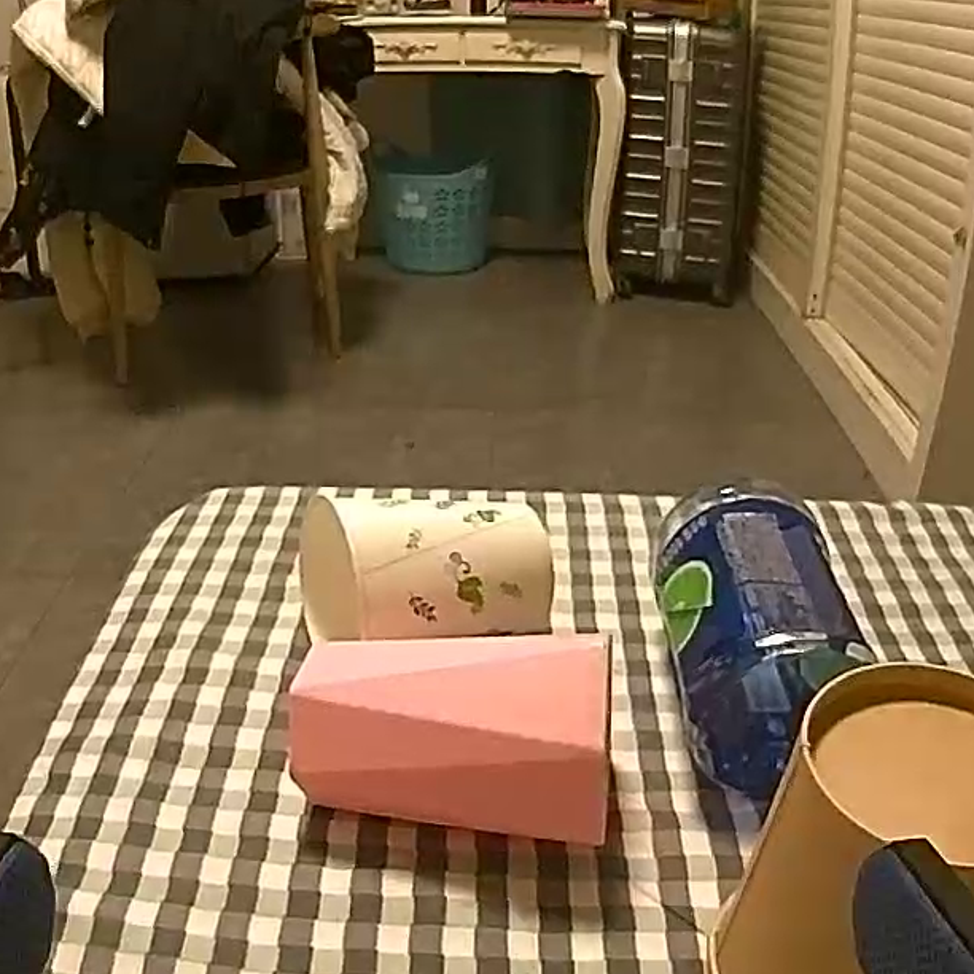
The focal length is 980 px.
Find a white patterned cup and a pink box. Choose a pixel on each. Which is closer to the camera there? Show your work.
White patterned cup: pixel (385, 564), depth ~ 32.9 cm
Pink box: pixel (490, 737), depth ~ 26.9 cm
Compare the depths: 26.9 < 32.9
Closer: pink box
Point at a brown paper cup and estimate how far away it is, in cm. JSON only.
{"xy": [906, 751], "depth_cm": 21.9}
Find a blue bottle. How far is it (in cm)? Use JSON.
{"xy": [756, 615], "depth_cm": 29.5}
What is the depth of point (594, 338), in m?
2.134
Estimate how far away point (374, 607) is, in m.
0.325
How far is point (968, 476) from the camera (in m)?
1.319
